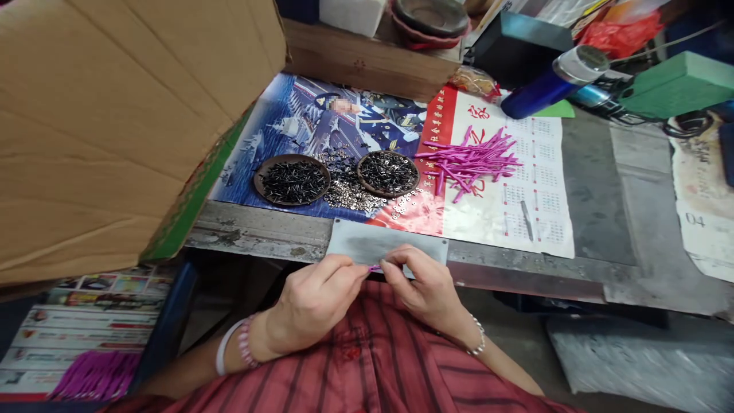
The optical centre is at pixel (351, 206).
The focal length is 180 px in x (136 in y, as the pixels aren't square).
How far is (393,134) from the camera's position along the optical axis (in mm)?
364

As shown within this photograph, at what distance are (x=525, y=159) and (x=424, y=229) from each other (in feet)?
1.086

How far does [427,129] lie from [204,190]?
0.433m

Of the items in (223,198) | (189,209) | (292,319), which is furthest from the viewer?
(223,198)

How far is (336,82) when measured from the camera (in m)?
0.372

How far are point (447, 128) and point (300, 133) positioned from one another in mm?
307

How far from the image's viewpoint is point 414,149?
0.359 m

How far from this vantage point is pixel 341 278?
16.6 cm

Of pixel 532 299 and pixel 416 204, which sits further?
pixel 532 299

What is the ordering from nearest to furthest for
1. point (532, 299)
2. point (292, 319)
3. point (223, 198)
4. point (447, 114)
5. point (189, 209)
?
point (292, 319) → point (189, 209) → point (223, 198) → point (447, 114) → point (532, 299)

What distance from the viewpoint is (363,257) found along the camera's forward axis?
0.285 metres

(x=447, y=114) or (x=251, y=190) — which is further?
(x=447, y=114)

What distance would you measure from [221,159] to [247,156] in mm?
42

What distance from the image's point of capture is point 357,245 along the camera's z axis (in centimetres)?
28.6

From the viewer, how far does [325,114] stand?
352 mm

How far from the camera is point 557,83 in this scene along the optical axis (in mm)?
359

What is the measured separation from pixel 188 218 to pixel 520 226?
565mm

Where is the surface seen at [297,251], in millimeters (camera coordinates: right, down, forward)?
(-83, 92, 280)

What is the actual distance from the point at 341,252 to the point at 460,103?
497mm

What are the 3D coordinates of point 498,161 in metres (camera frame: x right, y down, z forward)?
(0.294, -0.118, 0.360)

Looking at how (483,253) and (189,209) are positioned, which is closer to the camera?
(189,209)

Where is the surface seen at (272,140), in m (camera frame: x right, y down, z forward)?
(-0.138, -0.155, 0.320)

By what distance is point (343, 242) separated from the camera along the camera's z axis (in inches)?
11.22
